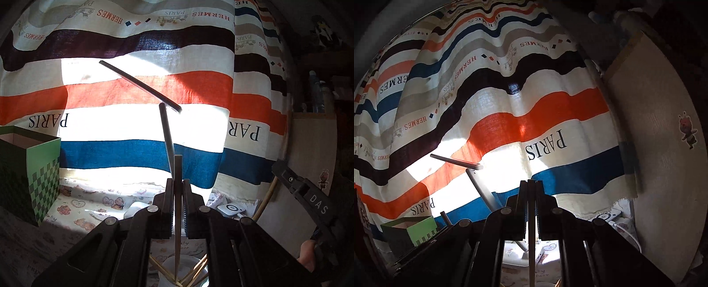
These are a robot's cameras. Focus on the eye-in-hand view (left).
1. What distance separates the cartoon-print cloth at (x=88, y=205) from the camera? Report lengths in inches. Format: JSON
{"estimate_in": 9.1}
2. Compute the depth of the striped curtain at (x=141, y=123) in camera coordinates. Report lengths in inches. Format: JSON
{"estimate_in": 10.8}
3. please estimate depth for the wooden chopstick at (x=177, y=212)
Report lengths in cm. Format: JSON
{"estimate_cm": 10.8}
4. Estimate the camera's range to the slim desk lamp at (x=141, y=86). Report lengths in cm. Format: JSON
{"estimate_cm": 22.7}
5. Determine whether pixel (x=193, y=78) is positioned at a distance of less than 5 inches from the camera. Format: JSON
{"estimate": false}
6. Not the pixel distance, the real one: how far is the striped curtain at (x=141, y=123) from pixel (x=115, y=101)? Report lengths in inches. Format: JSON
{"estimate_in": 2.9}
